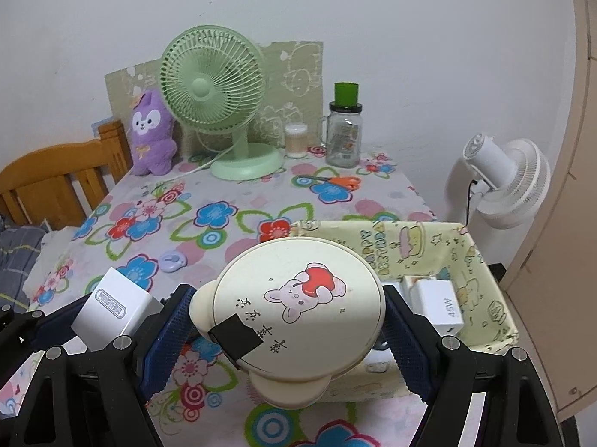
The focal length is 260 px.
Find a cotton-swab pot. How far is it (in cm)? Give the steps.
Pixel: (296, 139)
Edge pixels: (295, 123), (297, 158)
Size in pixels = sqrt((297 - 295)**2 + (158 - 123)**2) = 35 px
Real size ~ 8.5 cm
Depth = focal length * real size / size in pixels = 260 * 8.5 / 35 = 63.1 cm
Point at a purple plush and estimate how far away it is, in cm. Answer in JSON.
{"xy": [151, 135], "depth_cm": 55.3}
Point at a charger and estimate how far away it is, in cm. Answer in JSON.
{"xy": [115, 311], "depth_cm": 10.5}
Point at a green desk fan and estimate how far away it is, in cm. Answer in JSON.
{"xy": [220, 105], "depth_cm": 41.9}
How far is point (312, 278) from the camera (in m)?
0.111
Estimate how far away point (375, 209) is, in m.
0.444
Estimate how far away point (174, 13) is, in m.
0.458
